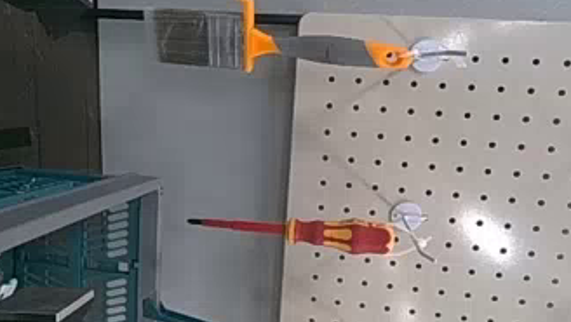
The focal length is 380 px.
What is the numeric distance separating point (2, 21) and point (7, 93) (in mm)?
66

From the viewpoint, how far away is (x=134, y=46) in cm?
46.8

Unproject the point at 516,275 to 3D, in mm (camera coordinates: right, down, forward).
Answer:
(255, 127, 424)

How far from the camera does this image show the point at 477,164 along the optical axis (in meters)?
0.406

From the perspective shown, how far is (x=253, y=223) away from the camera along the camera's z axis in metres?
0.373

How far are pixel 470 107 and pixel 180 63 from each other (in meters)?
0.298

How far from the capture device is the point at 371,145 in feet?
1.367

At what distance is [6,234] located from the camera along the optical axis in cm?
17.9

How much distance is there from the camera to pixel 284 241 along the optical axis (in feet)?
1.504

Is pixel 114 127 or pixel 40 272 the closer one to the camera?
pixel 40 272

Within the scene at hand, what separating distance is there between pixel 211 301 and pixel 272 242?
0.417ft

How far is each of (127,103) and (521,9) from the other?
1.558ft

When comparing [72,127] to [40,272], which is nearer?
[40,272]

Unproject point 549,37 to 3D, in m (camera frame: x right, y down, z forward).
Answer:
(0.261, -0.123, 0.374)

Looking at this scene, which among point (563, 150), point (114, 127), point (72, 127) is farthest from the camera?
point (114, 127)

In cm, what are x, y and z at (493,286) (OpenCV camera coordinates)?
(23.3, 14.1, 42.9)

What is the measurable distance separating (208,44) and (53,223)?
7.76 inches

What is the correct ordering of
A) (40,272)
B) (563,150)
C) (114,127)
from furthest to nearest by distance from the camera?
(114,127), (563,150), (40,272)

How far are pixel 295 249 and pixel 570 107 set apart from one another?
12.87 inches

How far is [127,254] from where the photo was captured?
352 mm

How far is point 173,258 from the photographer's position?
1.700 feet

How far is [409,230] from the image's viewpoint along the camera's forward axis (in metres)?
0.428
